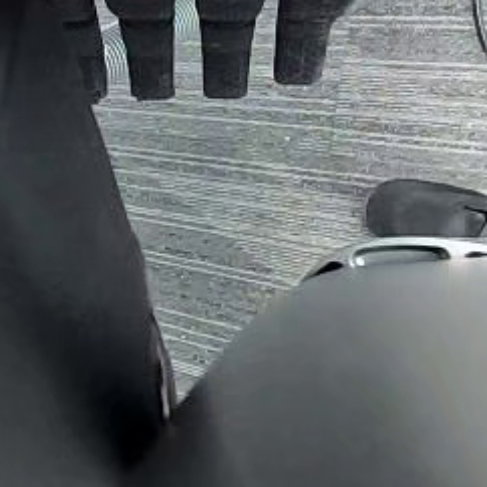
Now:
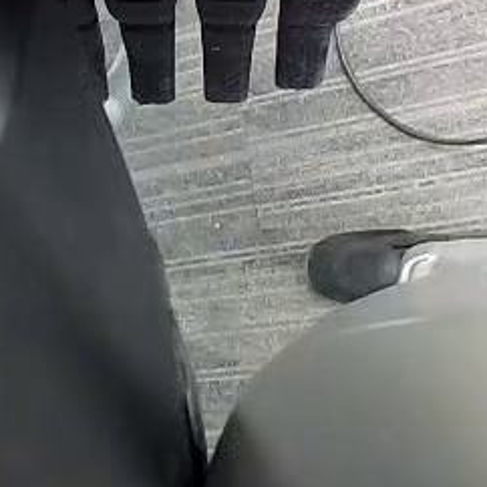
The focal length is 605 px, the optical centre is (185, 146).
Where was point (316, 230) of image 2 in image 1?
[388, 169]
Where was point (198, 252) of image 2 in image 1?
[261, 159]
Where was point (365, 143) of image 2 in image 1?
[469, 95]
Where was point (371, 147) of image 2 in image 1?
[474, 101]
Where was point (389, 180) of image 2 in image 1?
[482, 139]
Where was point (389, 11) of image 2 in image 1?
out of view
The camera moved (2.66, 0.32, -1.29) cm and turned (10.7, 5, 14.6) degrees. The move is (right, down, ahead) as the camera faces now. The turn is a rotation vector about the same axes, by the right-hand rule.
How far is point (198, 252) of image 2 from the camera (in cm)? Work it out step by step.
Match in image 1: (261, 159)
Lens distortion: small
With the camera's turn undone = (261, 159) rotated by (-10.7, -5, -14.6) degrees = (224, 259)
Disparity in x = 224 - 198 = 26 px
Pixels from centre = 224 - 185 = 39 px
Depth = (focal length · move right - pixels from centre · move ahead) / disparity = (605 · 2.66 - 39 · (-1.29)) / 26 = (1609.3 - (-50.31)) / 26 = 1659.61 / 26 = 63.8 cm
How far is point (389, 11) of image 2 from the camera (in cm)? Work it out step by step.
Match in image 1: out of view, so can't triangulate
Estimated depth ≈ 59.6 cm
